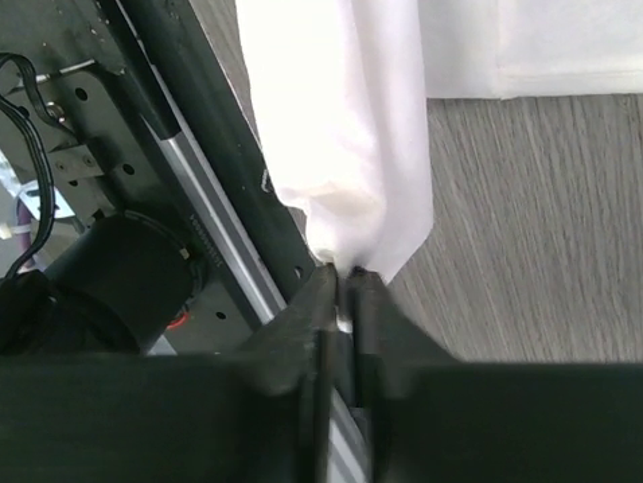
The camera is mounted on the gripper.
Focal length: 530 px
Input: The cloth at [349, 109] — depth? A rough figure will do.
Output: 140 mm.
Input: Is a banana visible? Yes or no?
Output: No.
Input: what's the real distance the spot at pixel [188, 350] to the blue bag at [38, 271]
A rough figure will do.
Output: I can't find the blue bag in this picture.
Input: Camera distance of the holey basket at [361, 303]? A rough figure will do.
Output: I don't see the holey basket anywhere in the frame.
